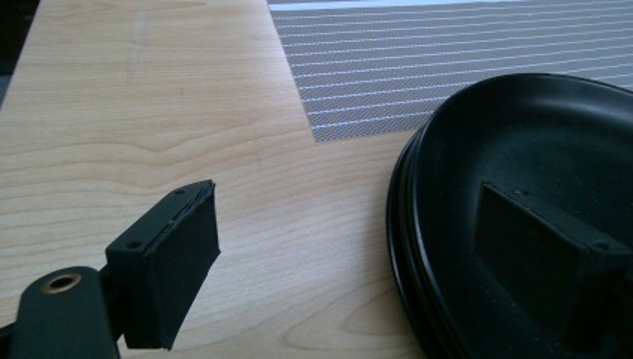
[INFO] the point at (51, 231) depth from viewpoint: 6.3 inches
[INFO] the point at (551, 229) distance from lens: 2.8 inches
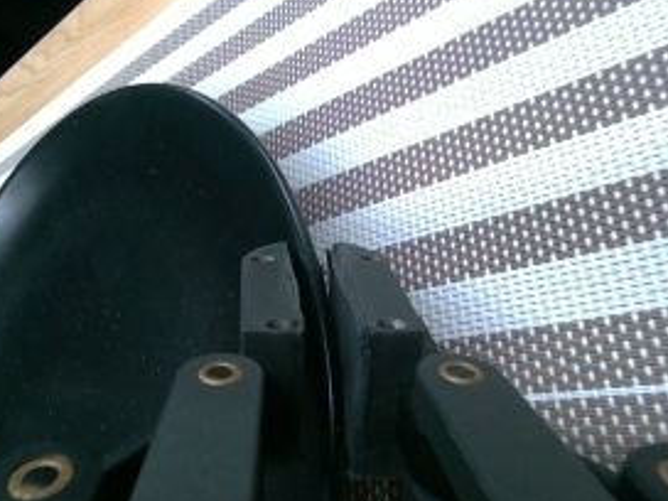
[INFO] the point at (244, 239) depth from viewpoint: 4.7 inches
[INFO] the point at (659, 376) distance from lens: 3.5 inches
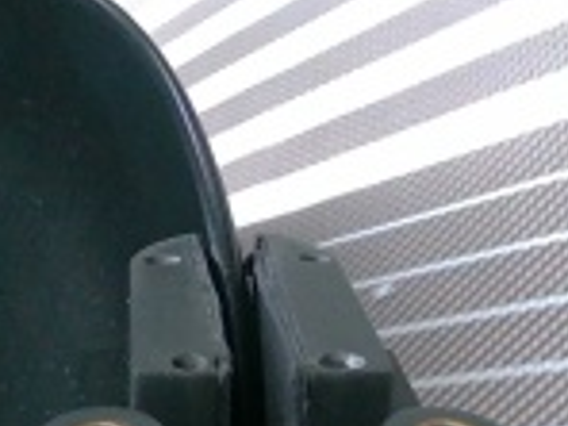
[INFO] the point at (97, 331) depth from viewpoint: 6.4 inches
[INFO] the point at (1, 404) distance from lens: 6.8 inches
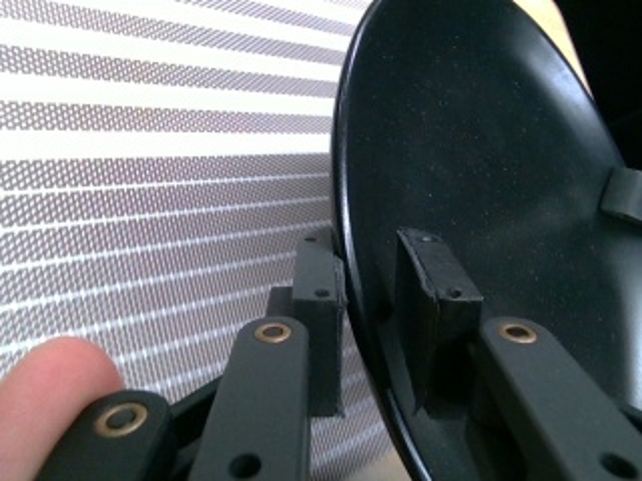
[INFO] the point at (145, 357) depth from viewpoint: 6.3 inches
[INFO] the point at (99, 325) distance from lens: 6.0 inches
